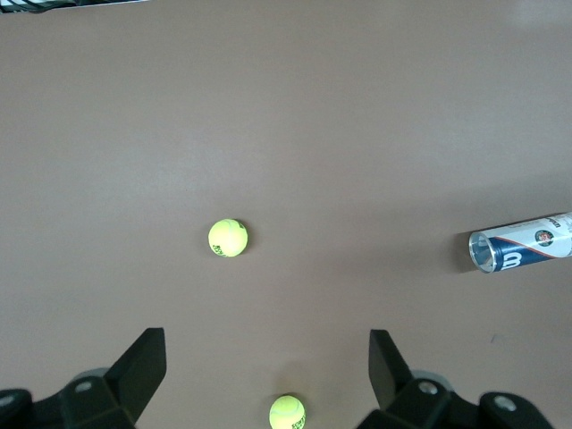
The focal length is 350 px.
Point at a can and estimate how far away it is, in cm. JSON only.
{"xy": [531, 241], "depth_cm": 57.9}
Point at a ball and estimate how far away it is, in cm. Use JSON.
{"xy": [227, 236], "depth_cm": 59.5}
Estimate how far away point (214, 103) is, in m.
0.629
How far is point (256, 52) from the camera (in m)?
0.621
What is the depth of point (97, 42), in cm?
62.0
